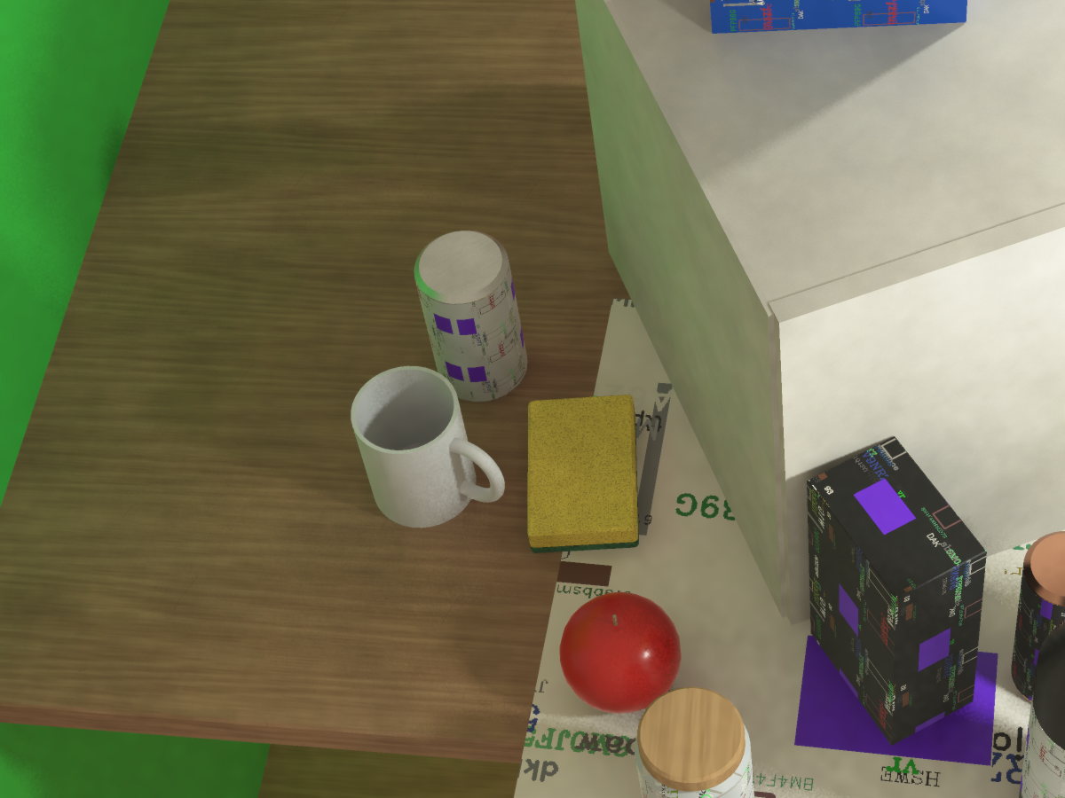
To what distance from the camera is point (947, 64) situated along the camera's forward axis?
1329 mm

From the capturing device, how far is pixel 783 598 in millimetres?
1474

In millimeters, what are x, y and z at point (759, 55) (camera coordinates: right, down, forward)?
(136, -207, 1351)

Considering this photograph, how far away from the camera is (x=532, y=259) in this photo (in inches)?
67.05

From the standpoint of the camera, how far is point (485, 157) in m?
1.77

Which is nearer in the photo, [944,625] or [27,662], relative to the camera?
[944,625]

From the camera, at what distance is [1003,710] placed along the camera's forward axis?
1435mm

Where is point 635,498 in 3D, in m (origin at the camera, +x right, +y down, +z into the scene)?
(0.071, 0.068, 1.536)

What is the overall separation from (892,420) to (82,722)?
591 millimetres

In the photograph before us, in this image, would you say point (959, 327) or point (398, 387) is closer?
point (959, 327)

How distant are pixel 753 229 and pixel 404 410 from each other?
387 mm

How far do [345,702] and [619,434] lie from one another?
0.27 m

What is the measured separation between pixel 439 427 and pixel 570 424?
9.3 cm

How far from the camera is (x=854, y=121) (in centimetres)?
131.1

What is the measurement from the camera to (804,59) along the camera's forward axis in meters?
1.34

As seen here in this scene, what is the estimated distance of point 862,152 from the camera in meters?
1.30

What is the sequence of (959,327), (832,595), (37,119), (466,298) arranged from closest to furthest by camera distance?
(959,327)
(832,595)
(466,298)
(37,119)
